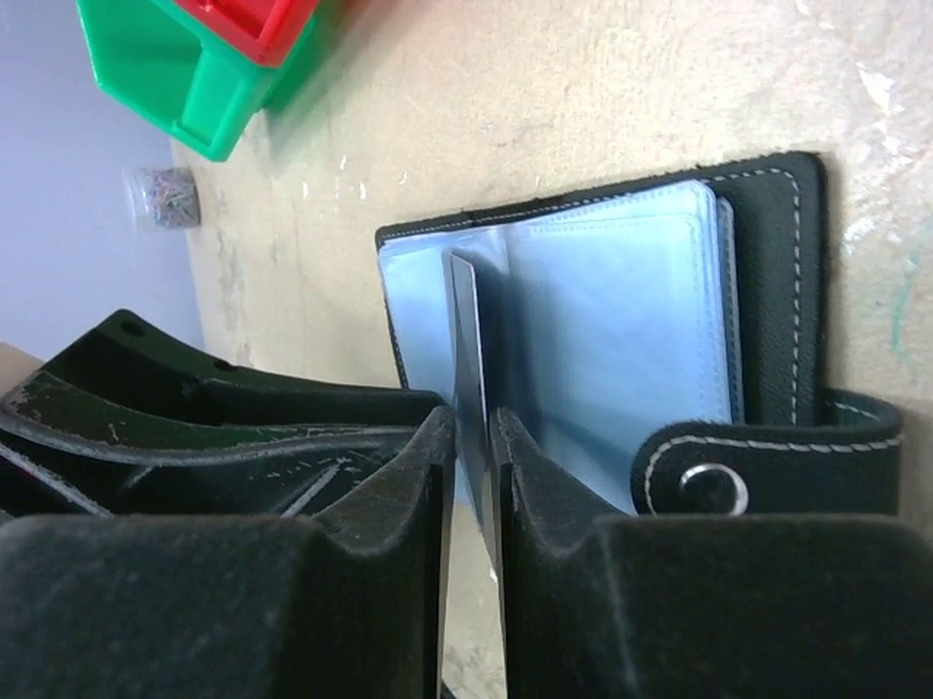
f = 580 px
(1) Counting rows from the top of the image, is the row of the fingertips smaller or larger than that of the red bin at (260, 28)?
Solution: larger
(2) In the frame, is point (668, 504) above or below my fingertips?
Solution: below
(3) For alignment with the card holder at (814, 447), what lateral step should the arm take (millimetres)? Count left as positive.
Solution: -50
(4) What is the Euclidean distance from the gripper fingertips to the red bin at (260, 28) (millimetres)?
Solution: 164
